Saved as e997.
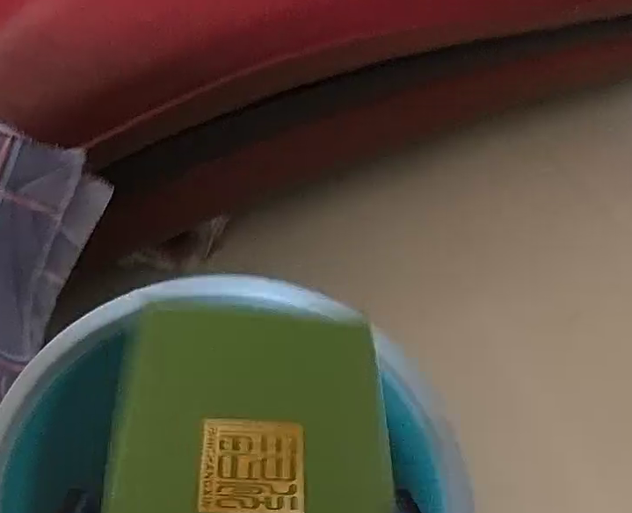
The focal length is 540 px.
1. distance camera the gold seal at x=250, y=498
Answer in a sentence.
Its depth is about 3.8 inches.
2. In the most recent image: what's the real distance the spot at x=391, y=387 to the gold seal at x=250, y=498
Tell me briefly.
Around 5.8 inches.
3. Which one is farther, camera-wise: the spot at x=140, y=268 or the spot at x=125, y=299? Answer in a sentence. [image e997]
The farther one is the spot at x=140, y=268.
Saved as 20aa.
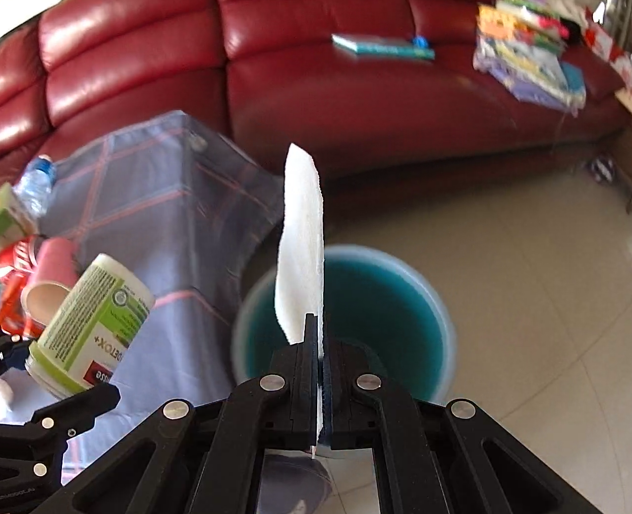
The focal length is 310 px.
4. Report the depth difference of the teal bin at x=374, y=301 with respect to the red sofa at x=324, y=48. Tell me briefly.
Approximately -14.5 inches.
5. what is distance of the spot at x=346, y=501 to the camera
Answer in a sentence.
That's 19.7 inches.
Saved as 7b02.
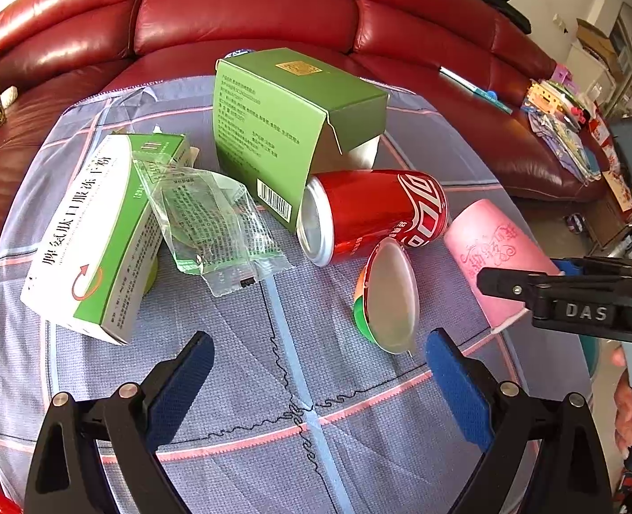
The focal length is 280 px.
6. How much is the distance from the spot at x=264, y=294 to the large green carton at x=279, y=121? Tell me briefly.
Around 3.9 inches.
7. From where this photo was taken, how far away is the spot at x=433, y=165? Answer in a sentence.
The spot at x=433, y=165 sits about 11.0 inches away.
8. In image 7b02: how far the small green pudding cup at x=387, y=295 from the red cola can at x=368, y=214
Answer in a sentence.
The distance is about 1.9 inches.
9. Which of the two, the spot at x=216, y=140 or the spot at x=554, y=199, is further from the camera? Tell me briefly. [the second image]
The spot at x=554, y=199.
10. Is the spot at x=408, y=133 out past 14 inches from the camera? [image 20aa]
yep
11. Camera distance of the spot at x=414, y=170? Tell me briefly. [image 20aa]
Around 26.1 inches.
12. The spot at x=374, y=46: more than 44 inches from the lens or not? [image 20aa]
nope
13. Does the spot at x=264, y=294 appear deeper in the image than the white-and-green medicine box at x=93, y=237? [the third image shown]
yep
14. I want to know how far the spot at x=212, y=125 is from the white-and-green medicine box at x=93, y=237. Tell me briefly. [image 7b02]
Around 7.0 inches.
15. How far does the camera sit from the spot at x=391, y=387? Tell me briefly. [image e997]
9.3 inches, roughly.
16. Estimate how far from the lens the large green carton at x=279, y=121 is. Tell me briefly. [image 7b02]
Around 5.2 inches.
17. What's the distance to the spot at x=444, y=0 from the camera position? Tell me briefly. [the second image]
Depth: 31.8 inches.
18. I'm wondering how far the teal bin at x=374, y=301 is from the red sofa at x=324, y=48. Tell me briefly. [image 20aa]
Estimated: 31.2 inches.
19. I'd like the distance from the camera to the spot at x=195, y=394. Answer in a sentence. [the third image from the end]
I'd estimate 4.3 inches.
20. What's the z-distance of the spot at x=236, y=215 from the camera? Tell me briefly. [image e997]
Close to 31.8 inches.
